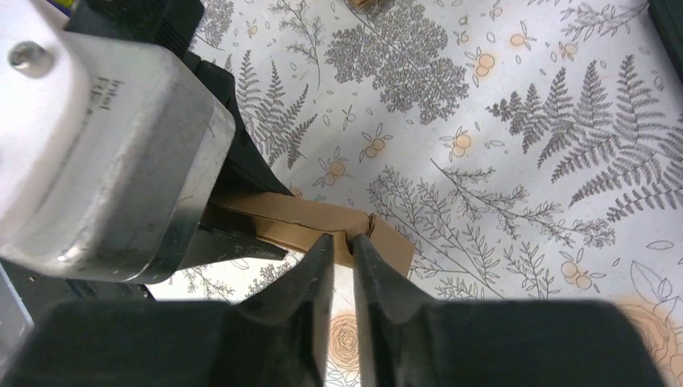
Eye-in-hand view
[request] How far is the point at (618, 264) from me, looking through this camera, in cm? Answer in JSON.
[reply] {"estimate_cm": 20.7}
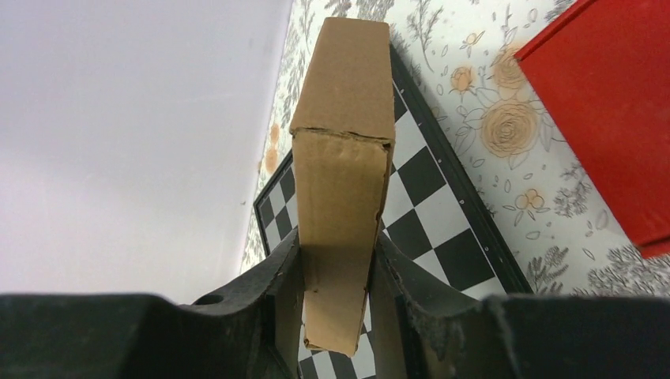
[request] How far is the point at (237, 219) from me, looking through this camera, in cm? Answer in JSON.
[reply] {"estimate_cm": 59.2}
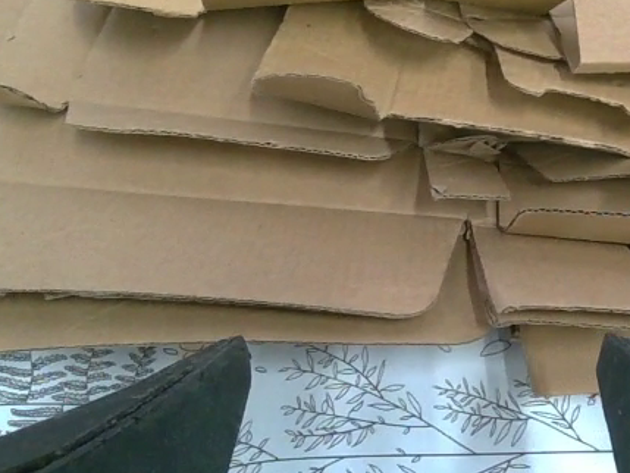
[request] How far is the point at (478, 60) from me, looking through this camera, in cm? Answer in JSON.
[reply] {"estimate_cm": 22.9}
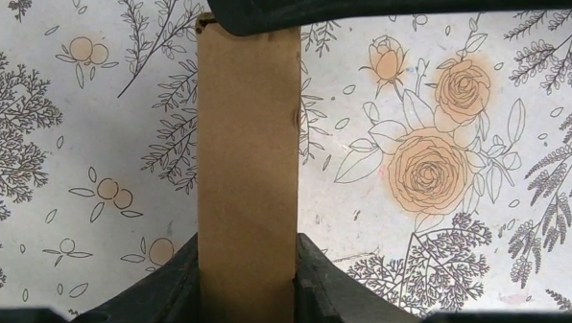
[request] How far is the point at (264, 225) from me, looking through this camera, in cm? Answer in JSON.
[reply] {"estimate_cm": 9.9}
